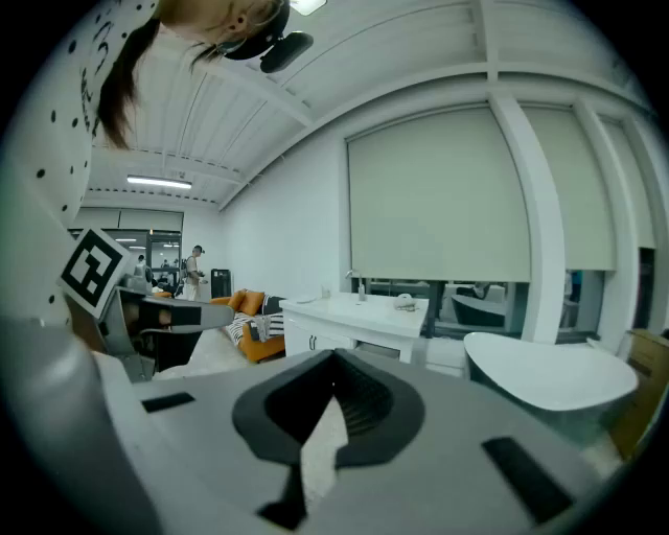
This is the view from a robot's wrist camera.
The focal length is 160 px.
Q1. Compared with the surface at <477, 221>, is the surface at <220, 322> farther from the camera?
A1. nope

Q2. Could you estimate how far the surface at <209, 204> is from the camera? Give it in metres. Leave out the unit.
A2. 3.33

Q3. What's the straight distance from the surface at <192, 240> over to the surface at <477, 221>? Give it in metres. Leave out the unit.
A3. 5.07

